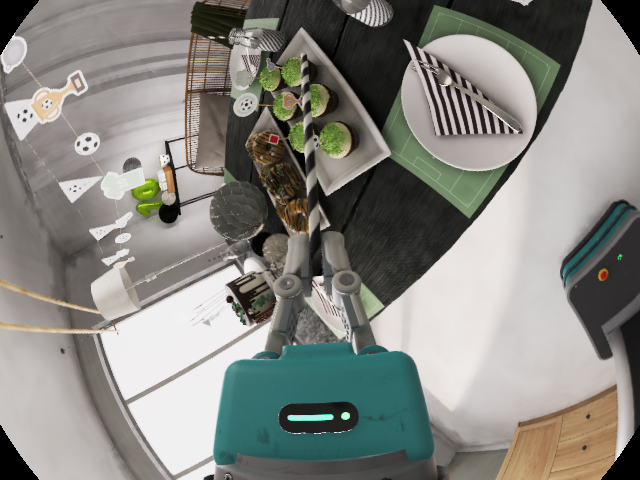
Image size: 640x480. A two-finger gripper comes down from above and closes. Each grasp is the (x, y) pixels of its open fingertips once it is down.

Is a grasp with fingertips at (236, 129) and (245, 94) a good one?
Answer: No

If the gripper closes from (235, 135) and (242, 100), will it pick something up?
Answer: No

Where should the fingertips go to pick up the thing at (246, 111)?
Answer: [[243, 123], [253, 84]]

